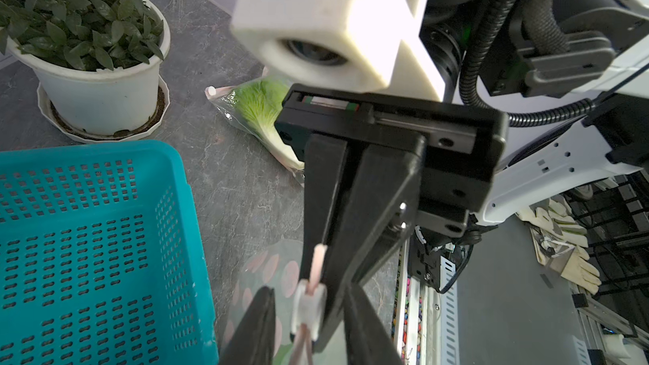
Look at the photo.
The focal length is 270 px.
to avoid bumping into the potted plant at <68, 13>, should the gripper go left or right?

right

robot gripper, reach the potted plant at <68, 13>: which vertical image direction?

up

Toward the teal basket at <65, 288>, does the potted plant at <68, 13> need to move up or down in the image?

down

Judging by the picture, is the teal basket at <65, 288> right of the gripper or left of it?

left

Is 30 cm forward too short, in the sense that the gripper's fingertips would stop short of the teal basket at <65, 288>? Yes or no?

no

